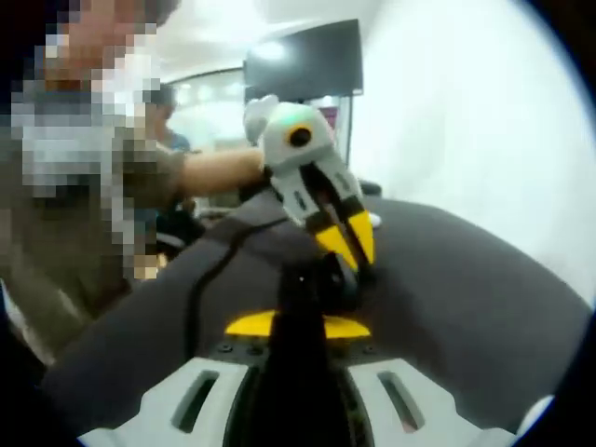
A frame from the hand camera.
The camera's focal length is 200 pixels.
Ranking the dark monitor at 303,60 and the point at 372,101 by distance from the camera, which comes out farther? point at 372,101
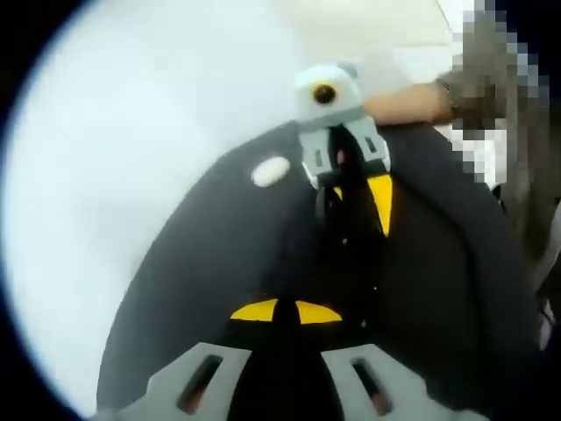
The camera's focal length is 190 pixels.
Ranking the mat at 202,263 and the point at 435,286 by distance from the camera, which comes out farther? mat at 202,263
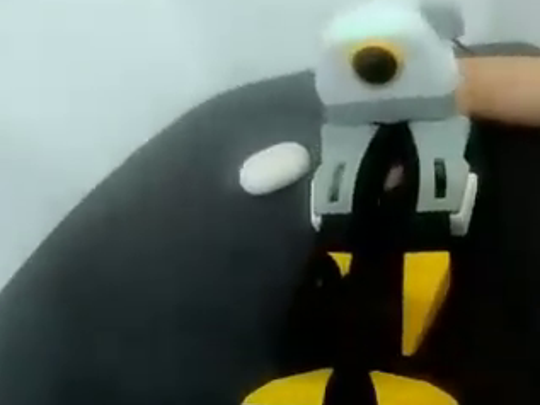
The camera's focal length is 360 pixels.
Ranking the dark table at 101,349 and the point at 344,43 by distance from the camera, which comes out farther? dark table at 101,349
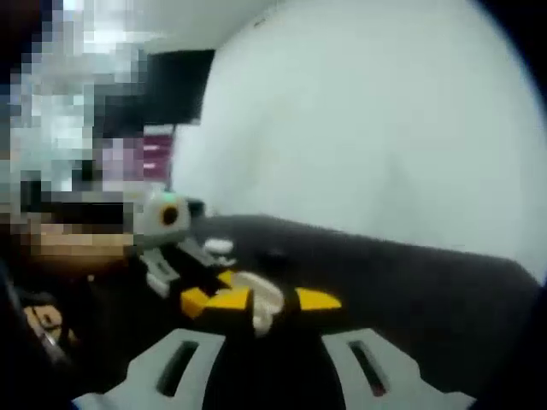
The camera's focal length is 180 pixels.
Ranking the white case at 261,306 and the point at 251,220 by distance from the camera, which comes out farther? point at 251,220
